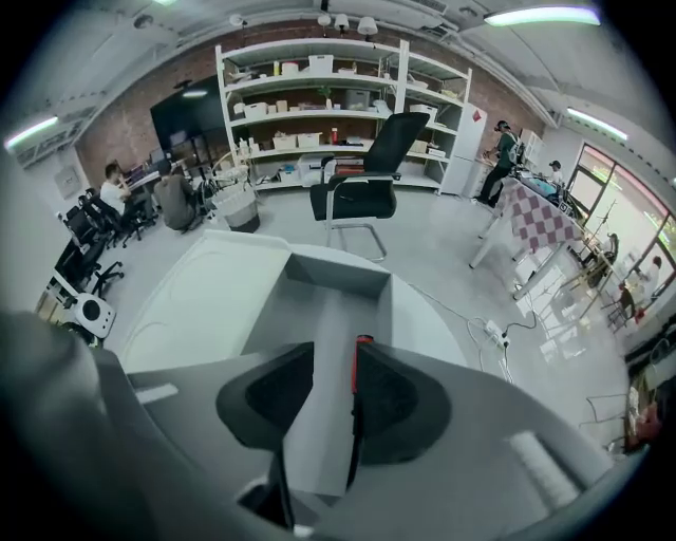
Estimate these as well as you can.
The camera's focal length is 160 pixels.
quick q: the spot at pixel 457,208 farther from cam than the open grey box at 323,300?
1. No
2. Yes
2
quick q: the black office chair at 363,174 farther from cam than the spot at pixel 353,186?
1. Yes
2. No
2
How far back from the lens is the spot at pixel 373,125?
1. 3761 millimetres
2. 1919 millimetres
2
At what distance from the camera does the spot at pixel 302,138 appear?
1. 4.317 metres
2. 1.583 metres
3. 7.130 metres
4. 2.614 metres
2
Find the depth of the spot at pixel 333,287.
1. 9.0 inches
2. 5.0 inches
1
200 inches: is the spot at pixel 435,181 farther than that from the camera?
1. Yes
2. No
2
